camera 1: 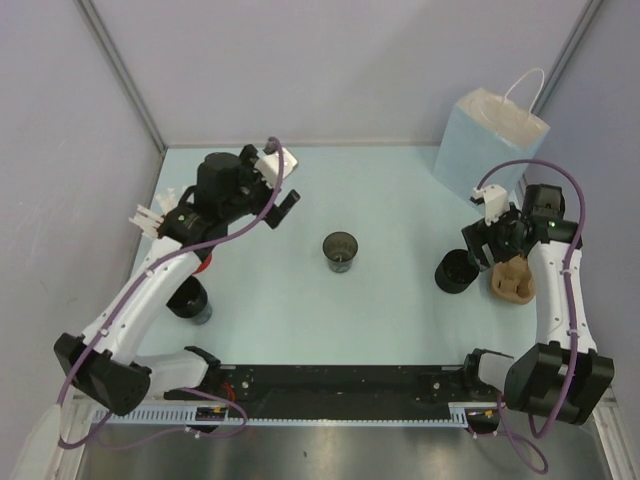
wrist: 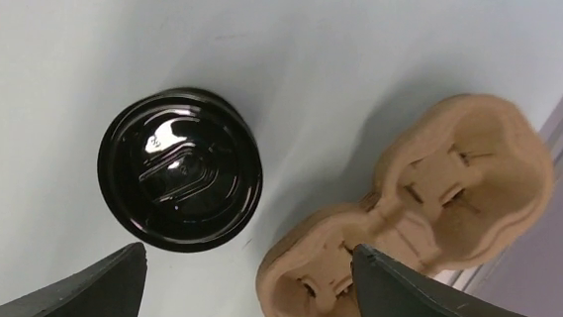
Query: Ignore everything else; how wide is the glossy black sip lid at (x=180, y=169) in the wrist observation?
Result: 8.9 centimeters
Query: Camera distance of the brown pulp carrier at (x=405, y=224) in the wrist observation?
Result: 25.3 centimeters
